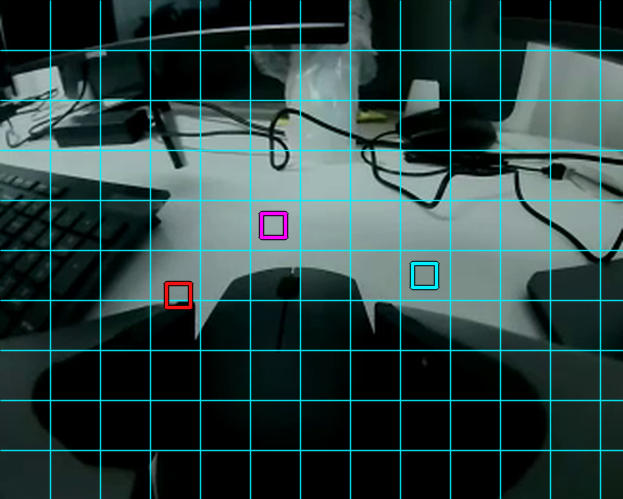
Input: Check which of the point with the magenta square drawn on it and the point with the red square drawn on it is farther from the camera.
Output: point with the magenta square drawn on it
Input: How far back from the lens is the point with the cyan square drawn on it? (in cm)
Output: 16.0
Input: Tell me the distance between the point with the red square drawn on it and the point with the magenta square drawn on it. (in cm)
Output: 7.5
